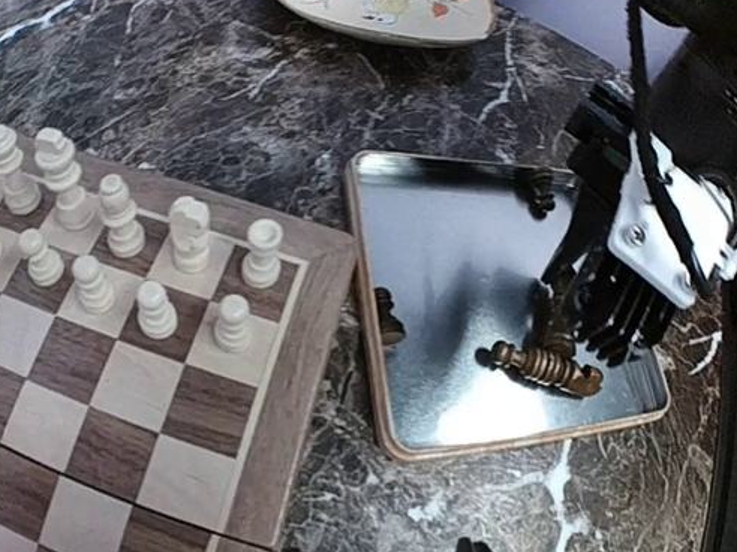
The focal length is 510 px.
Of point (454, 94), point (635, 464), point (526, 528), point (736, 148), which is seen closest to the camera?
point (736, 148)

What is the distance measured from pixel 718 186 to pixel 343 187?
192 mm

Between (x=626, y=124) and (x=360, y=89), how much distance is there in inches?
7.30

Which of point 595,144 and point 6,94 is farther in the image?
point 6,94

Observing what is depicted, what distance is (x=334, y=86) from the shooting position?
32.8 centimetres

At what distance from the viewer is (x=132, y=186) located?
227mm

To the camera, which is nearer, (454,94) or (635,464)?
(635,464)

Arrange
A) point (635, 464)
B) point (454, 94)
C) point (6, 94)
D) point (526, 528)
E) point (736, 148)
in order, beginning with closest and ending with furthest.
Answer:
point (736, 148) → point (526, 528) → point (635, 464) → point (6, 94) → point (454, 94)

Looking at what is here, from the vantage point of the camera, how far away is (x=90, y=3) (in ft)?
1.071

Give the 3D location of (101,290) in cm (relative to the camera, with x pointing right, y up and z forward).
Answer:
(-10.7, -0.5, 18.7)

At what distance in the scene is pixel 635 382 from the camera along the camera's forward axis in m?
0.266

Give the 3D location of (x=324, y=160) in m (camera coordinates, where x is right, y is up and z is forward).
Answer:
(-0.026, 0.067, 0.292)

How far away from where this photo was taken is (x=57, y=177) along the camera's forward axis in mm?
179

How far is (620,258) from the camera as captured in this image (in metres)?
0.150

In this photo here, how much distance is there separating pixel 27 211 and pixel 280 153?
144 millimetres

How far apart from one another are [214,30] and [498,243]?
0.248 m

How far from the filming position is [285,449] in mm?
185

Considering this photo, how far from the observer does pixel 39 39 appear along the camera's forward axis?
298 mm

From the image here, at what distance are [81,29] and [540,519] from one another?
429 millimetres

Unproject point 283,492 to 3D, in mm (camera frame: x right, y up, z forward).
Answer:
(-32, -80, 177)

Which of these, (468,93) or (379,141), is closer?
(379,141)

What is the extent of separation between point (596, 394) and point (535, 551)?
0.304 ft

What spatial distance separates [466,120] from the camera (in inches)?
13.42
